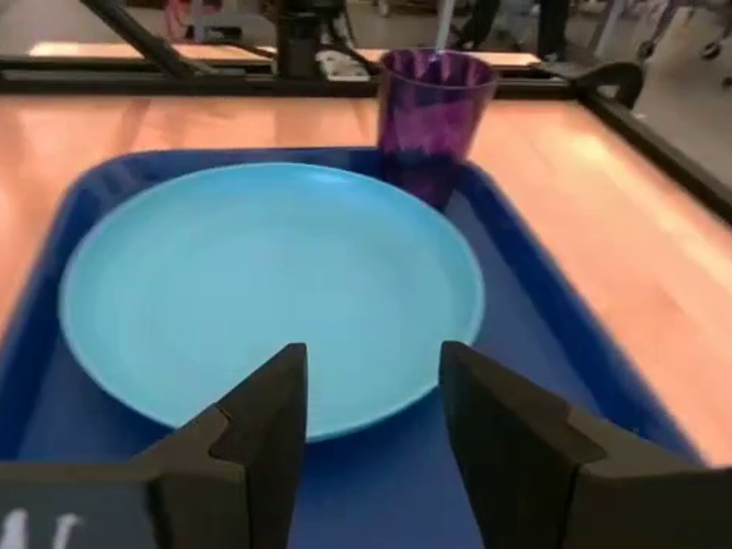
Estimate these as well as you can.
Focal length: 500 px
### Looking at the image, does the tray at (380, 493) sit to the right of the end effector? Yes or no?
yes

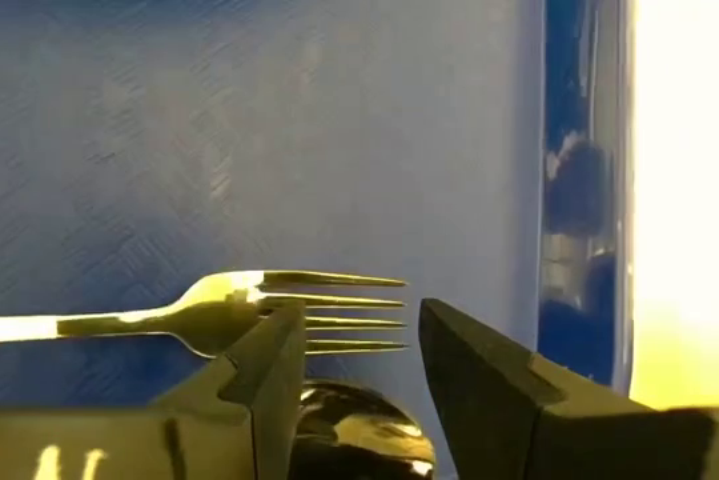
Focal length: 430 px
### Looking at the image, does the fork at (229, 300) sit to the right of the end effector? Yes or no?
no

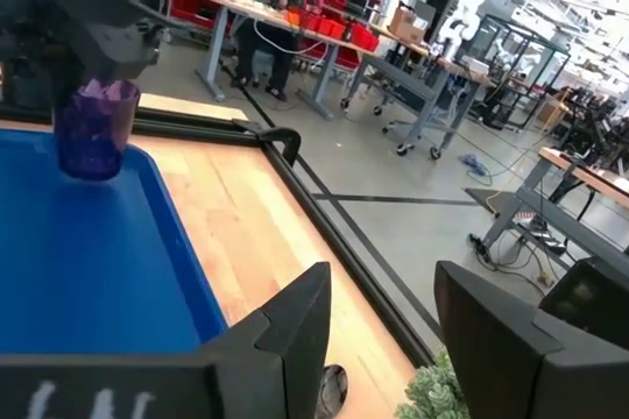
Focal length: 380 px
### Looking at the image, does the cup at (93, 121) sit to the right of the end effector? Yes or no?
no

